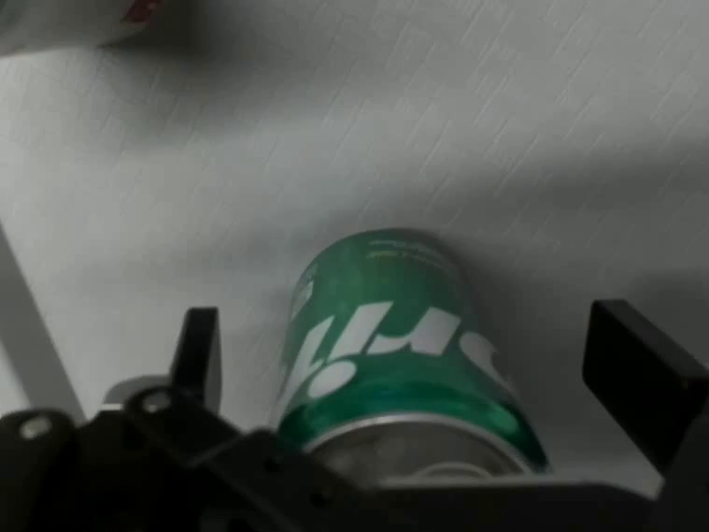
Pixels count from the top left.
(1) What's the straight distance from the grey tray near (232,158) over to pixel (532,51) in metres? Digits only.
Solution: 0.090
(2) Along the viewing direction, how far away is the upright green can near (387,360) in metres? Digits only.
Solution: 0.136
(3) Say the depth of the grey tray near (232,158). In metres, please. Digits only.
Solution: 0.204
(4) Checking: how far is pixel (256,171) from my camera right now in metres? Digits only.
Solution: 0.205
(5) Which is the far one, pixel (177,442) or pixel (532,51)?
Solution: pixel (532,51)
